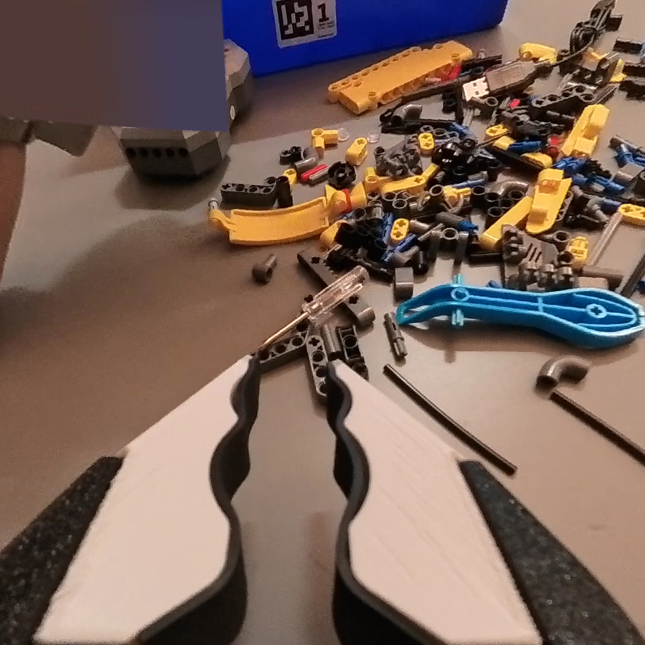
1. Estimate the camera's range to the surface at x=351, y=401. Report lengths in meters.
approximately 0.114 m
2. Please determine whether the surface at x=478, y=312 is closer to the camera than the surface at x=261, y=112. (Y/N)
Y
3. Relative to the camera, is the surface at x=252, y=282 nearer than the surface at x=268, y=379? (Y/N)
N
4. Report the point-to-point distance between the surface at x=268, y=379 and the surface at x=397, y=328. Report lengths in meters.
approximately 0.061 m
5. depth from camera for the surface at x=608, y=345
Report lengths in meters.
approximately 0.201 m
